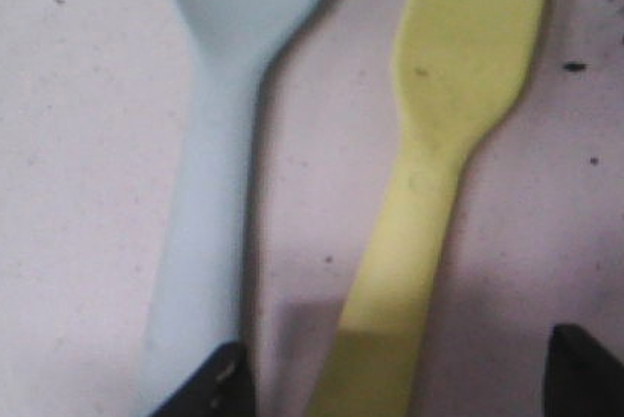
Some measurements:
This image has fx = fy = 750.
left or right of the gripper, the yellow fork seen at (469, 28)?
Going by the photo, right.
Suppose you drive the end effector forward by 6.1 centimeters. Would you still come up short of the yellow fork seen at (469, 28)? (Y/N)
N
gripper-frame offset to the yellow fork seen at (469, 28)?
You'd move 1.0 centimeters right, 5.0 centimeters up and 3.6 centimeters forward.
